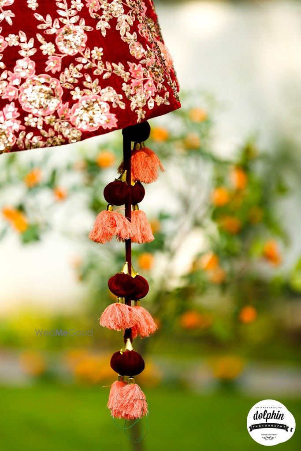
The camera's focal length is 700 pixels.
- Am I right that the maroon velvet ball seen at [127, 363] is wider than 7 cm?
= No
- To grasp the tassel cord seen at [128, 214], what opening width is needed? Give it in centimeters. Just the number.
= 0.6
